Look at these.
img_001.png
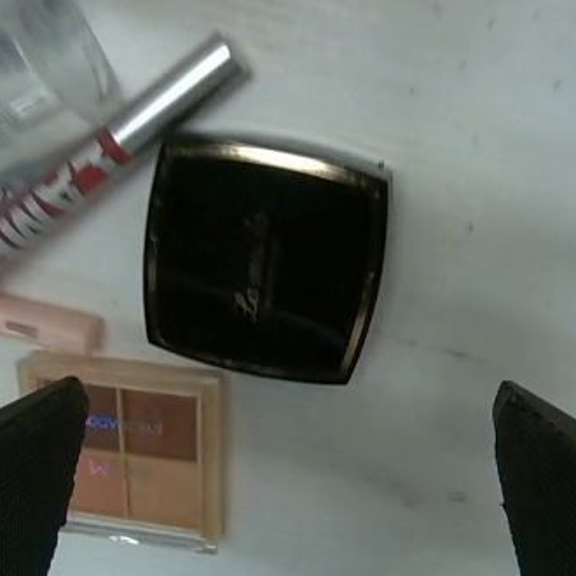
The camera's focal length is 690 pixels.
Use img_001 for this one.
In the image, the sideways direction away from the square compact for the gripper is right.
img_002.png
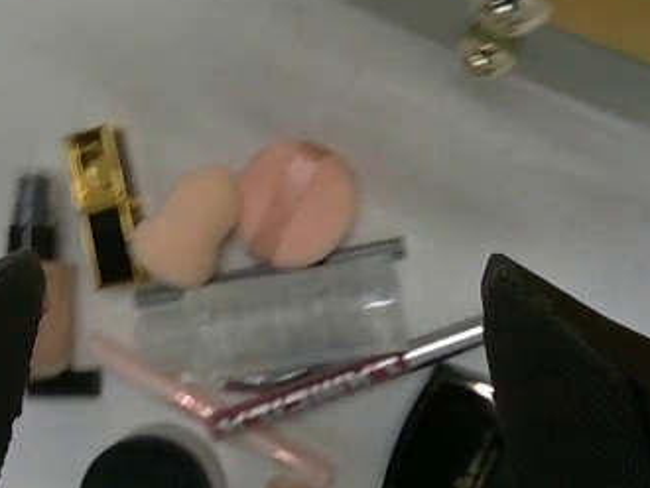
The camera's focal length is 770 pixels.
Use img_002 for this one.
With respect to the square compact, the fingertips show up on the left side of the frame.
